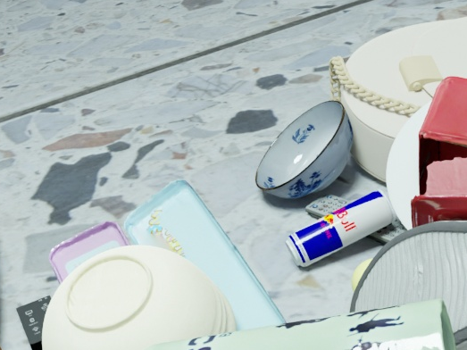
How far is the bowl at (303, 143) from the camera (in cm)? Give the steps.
Opposite edges: (345, 110), (263, 192)
Physical size across the line of sight ≈ 11.6 cm
Size in pixels = √((345 - 263)² + (192 - 110)²) = 116 px
Focal length ≈ 820 px
Depth = focal length × physical size / size in pixels = 820 × 11.6 / 116 = 82.0 cm
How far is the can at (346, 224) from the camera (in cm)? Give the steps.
Opposite edges: (291, 253), (389, 204)
Physical size across the line of sight ≈ 9.8 cm
Size in pixels = √((389 - 291)² + (253 - 204)²) = 110 px
Depth = focal length × physical size / size in pixels = 820 × 9.8 / 110 = 73.1 cm
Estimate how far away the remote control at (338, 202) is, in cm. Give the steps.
Opposite edges: (312, 201), (399, 234)
Physical size across the line of sight ≈ 8.6 cm
Size in pixels = √((399 - 312)² + (234 - 201)²) = 93 px
Depth = focal length × physical size / size in pixels = 820 × 8.6 / 93 = 75.8 cm
